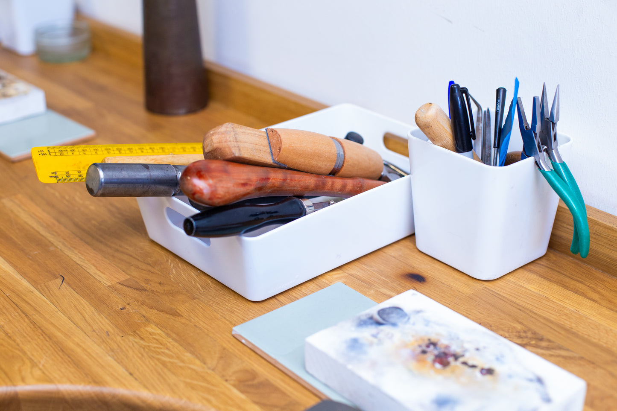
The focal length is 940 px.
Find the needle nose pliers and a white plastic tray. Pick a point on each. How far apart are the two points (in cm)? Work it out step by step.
Needle nose pliers: at (559, 168), depth ≈ 75.4 cm
White plastic tray: at (302, 235), depth ≈ 76.8 cm
Offset across the image ≈ 21.5 cm
Depth offset = 76.8 - 75.4 = 1.4 cm
Straight-line distance = √(offset across the image² + depth offset²) = √(21.5² + 1.4²) = 21.5 cm
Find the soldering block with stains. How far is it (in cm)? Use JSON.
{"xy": [433, 362], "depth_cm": 65.6}
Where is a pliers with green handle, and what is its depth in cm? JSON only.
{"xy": [555, 156], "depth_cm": 75.9}
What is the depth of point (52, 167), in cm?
80.3
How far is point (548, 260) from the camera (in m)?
0.830
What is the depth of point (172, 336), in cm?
73.2
